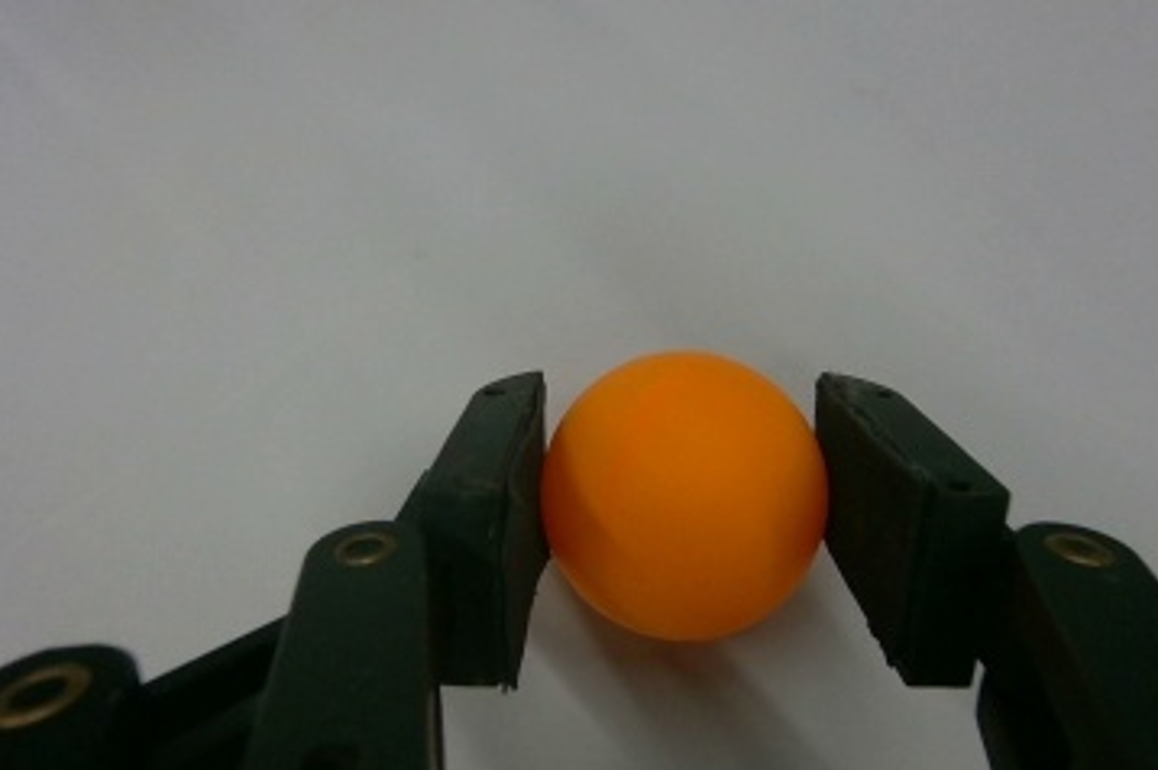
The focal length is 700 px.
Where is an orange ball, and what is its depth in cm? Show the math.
Pixel: (684, 499)
Edges: (684, 354), (684, 642)
Apparent size = 642 - 354 = 288 px
Physical size ~ 3.4 cm
Depth = focal length * physical size / apparent size = 700 * 3.4 / 288 = 8.3 cm
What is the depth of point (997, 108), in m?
0.16
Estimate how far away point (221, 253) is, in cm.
13.3
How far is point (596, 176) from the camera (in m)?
0.14
